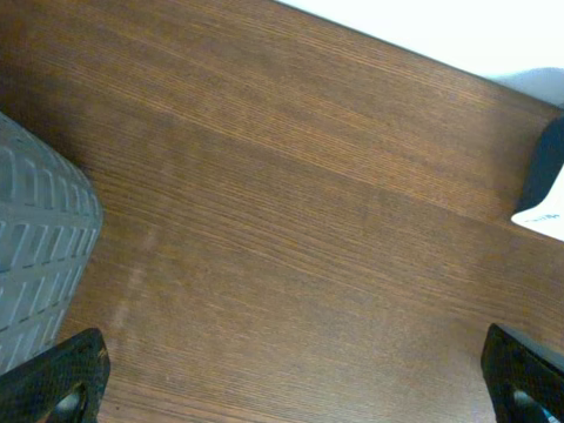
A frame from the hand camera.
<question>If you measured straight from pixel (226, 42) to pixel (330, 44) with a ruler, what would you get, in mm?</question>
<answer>The distance is about 107 mm.</answer>
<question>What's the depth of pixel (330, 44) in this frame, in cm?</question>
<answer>About 39.4 cm from the camera.</answer>
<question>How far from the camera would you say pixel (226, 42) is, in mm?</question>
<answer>About 386 mm from the camera.</answer>
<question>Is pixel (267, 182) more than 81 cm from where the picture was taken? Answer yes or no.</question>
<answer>no</answer>
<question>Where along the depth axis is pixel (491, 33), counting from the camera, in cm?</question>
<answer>Maybe 34.4 cm.</answer>
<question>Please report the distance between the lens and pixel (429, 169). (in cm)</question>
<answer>Approximately 39.0 cm.</answer>
